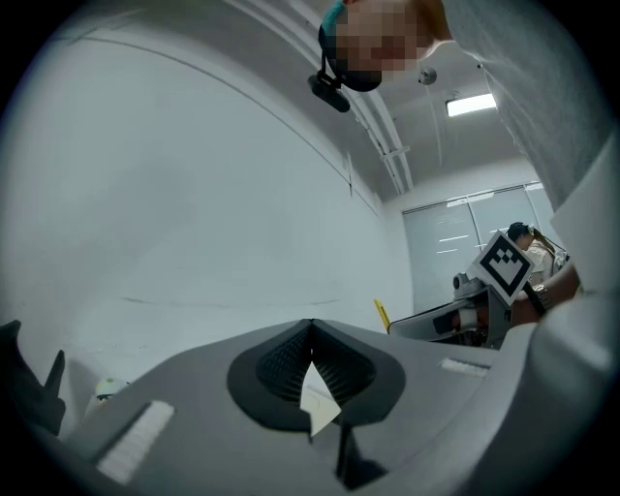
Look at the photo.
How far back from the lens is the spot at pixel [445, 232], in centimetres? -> 165.2 centimetres.
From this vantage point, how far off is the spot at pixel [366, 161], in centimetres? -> I'd estimate 221.6 centimetres.
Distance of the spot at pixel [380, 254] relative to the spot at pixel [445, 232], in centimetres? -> It comes to 112.4 centimetres.
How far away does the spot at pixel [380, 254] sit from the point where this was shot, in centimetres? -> It's roughly 167.9 centimetres from the lens.
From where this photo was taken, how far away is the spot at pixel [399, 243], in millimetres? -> The depth is 2056 millimetres.
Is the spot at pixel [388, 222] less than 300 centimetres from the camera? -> Yes.
